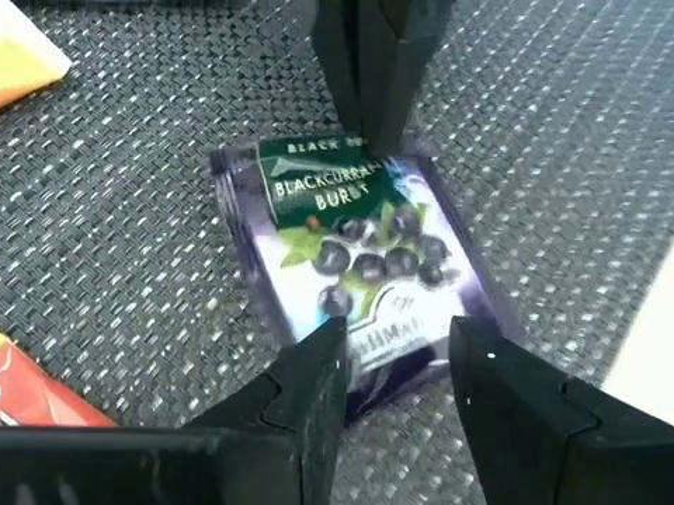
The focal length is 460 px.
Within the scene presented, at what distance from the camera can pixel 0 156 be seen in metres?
0.123

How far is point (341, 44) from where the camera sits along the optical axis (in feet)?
0.388

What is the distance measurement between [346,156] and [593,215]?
87 millimetres

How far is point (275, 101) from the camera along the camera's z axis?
0.473 feet

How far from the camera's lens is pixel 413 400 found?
11.9 centimetres

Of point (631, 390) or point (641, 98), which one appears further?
point (641, 98)

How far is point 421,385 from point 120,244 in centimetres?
8.6

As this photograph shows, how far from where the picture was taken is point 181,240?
12.3 centimetres

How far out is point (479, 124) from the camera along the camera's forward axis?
15.4 centimetres

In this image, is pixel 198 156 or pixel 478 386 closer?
pixel 478 386

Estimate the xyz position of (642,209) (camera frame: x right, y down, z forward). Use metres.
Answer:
(0.105, -0.015, 0.154)

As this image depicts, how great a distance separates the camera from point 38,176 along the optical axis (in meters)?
0.123

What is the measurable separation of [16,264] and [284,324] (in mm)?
69

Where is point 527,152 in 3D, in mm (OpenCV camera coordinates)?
(65, -34, 154)

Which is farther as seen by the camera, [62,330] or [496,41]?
[496,41]

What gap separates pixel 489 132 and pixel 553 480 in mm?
121

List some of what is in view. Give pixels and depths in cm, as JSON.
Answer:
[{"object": "purple tea sachet", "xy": [353, 267], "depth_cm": 11.6}]

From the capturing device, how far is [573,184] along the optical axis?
15.2cm
